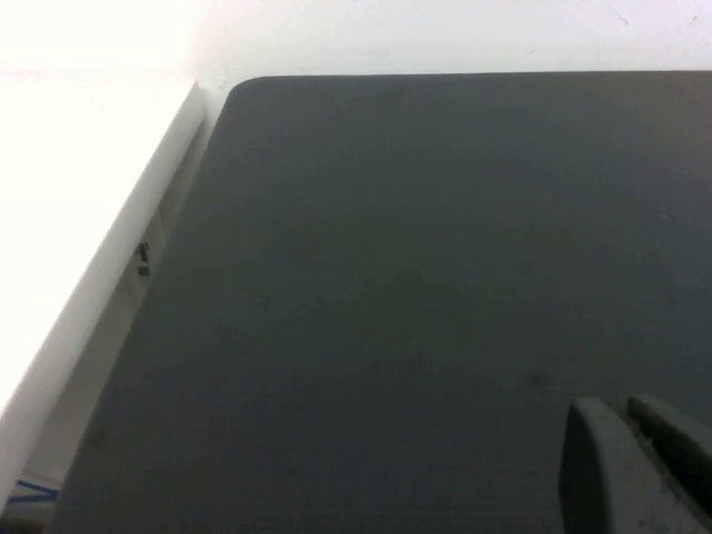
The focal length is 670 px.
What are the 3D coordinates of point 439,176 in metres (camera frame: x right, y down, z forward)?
(0.052, -0.063, 0.398)

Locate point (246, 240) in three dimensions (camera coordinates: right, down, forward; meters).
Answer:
(-0.055, -0.022, 0.351)

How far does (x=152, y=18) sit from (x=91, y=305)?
0.930ft

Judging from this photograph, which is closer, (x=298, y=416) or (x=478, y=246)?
(x=298, y=416)

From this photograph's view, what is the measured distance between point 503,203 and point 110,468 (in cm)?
24.3

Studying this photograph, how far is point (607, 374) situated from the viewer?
28.2 centimetres

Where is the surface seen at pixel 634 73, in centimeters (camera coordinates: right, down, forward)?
(21.2, -15.6, 51.1)

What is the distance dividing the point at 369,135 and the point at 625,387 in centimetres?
23.3

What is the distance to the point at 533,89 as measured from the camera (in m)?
0.487

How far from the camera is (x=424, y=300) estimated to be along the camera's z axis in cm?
31.6

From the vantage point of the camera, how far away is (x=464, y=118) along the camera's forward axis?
454 mm

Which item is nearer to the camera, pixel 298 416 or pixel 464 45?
pixel 298 416

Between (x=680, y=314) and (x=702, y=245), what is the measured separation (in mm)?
60

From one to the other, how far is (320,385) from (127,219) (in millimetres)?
181

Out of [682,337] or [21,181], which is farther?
[21,181]

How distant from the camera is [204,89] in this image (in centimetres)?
54.4

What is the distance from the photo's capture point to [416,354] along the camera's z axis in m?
0.290

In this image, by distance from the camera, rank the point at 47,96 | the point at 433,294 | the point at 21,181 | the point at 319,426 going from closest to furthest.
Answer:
the point at 319,426, the point at 433,294, the point at 21,181, the point at 47,96

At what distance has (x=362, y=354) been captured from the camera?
0.291m

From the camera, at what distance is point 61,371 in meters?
0.315

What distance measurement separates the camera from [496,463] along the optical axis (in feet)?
0.822

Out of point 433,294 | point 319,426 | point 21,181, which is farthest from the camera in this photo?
point 21,181

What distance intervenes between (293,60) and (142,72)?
0.122 meters
